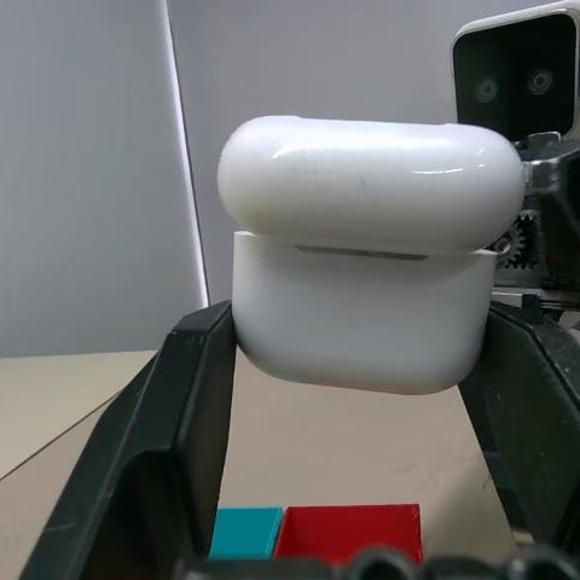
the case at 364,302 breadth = 5 cm
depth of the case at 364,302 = 9 cm
